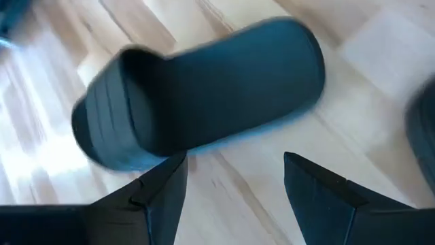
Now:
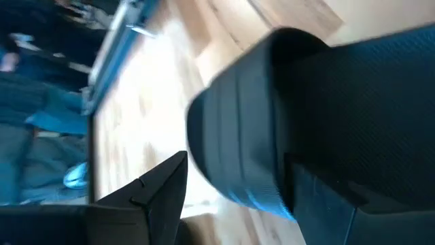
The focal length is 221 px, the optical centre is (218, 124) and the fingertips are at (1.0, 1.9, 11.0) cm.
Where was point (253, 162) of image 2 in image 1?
[125, 131]
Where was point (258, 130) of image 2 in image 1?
[122, 116]
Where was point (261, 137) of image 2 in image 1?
[124, 120]
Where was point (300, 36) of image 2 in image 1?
[140, 54]
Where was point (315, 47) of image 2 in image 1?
[153, 59]
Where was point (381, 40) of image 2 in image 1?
[192, 55]
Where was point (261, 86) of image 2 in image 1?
[120, 88]
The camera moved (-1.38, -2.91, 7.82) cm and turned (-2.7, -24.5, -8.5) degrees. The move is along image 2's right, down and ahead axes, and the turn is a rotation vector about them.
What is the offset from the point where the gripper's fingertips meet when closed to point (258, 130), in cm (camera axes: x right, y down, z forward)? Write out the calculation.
In image 1: (122, 116)
Lens distortion: small
With the camera's turn undone = (122, 116) rotated by (2.7, 24.5, 8.5) degrees = (224, 100)
Disparity in x = 224 − 258 = -34 px
Pixels from centre = 224 − 218 = 6 px
Depth = (focal length × move right − pixels from centre × move ahead) ÷ disparity = (221 × (-1.38) − 6 × 7.82) ÷ (-34) = (-304.98 − 46.92) ÷ (-34) = -351.9 ÷ (-34) = 10.3 cm
Right of the camera = (x − centre x) × depth ÷ focal length = (258 − 218) × 10.3 ÷ 221 = 1.9 cm
Down from the camera = (y − centre y) × depth ÷ focal length = (130 − 124) × 10.3 ÷ 221 = 0.3 cm
From the fingertips = (right, down, depth) − fingertips = (1.9, 0.3, 10.3) − (1.0, 1.9, 11.0) = (0.9, -1.6, -0.7) cm
Between the fingers? maybe
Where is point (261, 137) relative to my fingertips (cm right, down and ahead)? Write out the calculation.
In image 1: (124, 120)
Lens distortion: small
With the camera's turn undone = (124, 120) rotated by (2.7, 24.5, 8.5) degrees = (225, 104)
Disparity in x = 225 − 261 = -36 px
Pixels from centre = 225 − 218 = 7 px
Depth = (focal length × move right − pixels from centre × move ahead) ÷ disparity = (221 × (-1.38) − 7 × 7.82) ÷ (-36) = (-304.98 − 54.74) ÷ (-36) = -359.72 ÷ (-36) = 10.0 cm
Right of the camera = (x − centre x) × depth ÷ focal length = (261 − 218) × 10.0 ÷ 221 = 1.9 cm
Down from the camera = (y − centre y) × depth ÷ focal length = (137 − 124) × 10.0 ÷ 221 = 0.6 cm
From the fingertips = (right, down, depth) − fingertips = (1.9, 0.6, 10.0) − (1.0, 1.9, 11.0) = (0.9, -1.3, -1.0) cm
Between the fingers? maybe
